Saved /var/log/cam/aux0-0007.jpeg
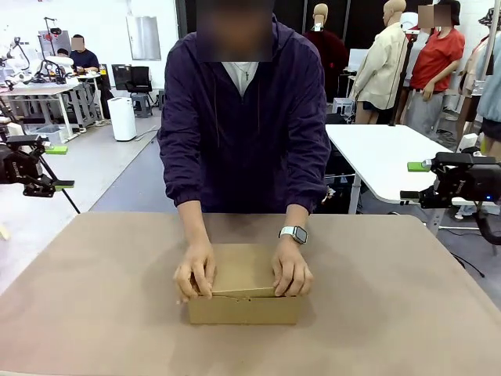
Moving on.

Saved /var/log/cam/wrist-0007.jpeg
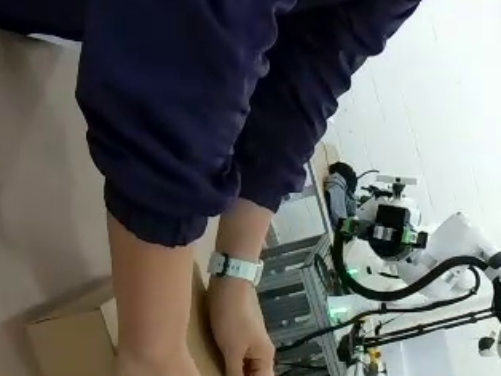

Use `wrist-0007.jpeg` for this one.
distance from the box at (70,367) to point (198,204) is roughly 20.1 cm
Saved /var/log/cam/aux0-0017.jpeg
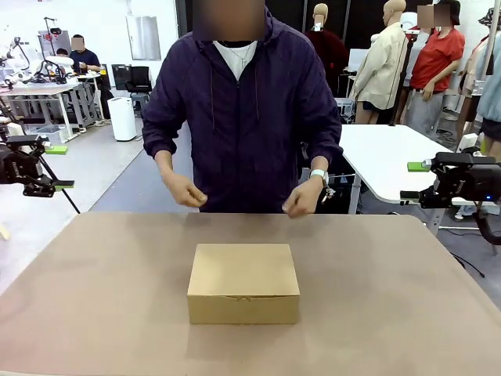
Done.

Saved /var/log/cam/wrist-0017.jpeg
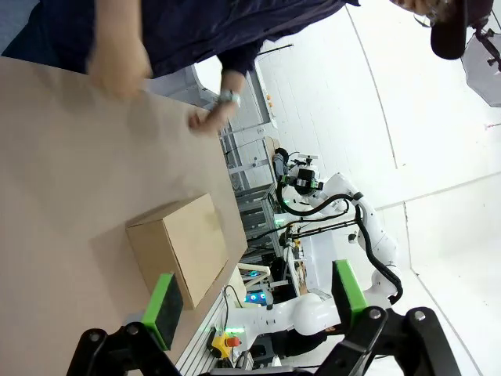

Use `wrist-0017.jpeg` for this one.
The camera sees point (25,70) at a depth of 29.2 cm.
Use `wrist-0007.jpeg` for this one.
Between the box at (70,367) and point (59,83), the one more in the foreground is the box at (70,367).
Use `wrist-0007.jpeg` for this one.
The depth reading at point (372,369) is 287.1 cm.
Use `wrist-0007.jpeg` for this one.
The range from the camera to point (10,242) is 49.6 cm.
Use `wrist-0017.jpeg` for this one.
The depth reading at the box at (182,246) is 50.3 cm.
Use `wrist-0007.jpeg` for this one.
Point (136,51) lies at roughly 38.2 cm from the camera.
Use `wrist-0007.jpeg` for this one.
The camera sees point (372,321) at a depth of 302.2 cm.
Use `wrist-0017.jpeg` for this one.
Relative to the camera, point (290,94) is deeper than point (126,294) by 366.3 cm.
